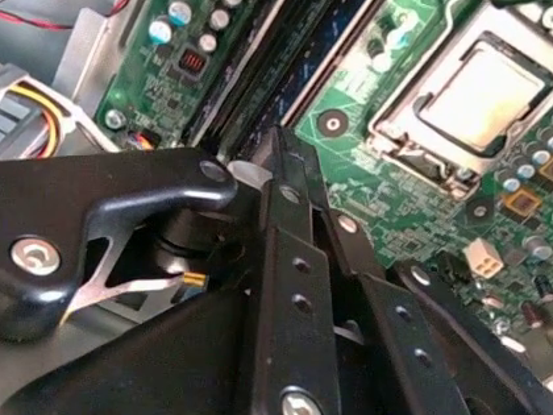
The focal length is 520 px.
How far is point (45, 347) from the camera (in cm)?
7.5
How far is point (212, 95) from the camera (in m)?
0.185
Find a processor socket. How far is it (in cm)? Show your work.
Pixel: (494, 73)
Opposite edges: (405, 168), (540, 26)
Apparent size = √((540 - 405)² + (168 - 26)²) = 196 px
Actual size ≈ 6.8 cm
Distance from the camera = focal length × actual size / apparent size = 520 × 6.8 / 196 = 18.0 cm
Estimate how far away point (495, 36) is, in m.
0.175
